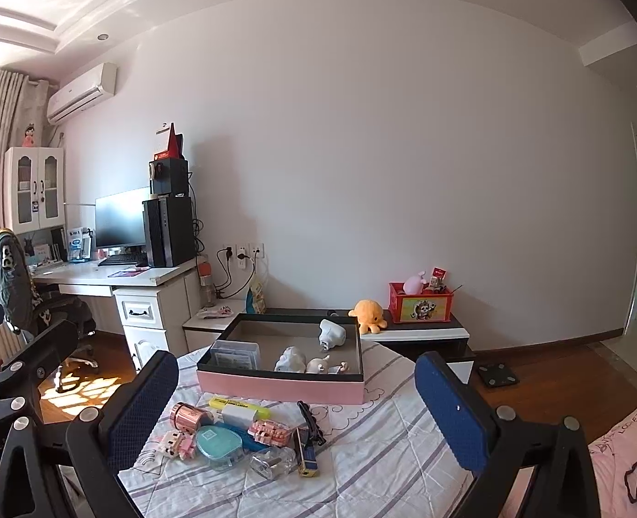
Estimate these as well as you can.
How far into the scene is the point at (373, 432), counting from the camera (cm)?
approx. 34 centimeters
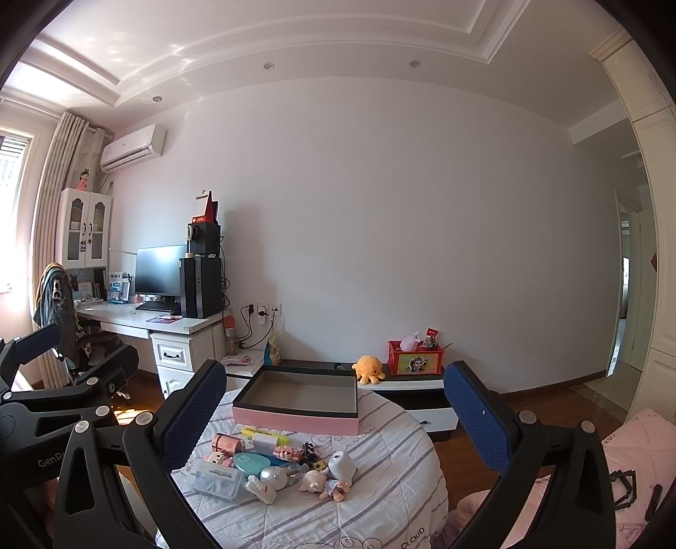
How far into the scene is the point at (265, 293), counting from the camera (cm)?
approx. 171 centimeters
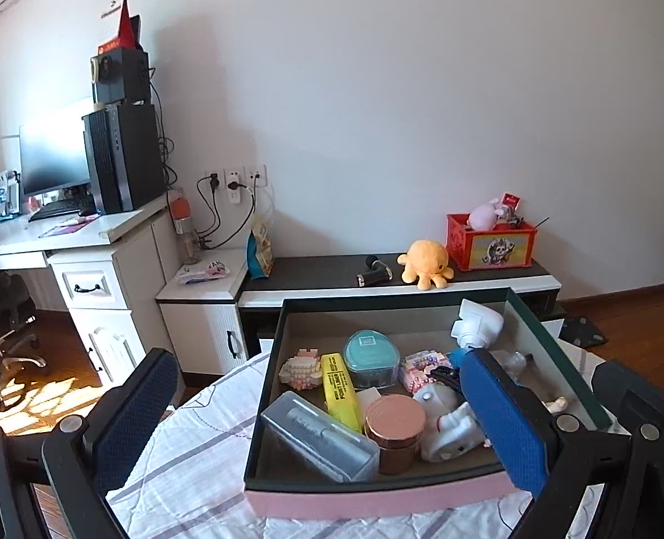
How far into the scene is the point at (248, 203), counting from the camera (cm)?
approx. 130 centimeters
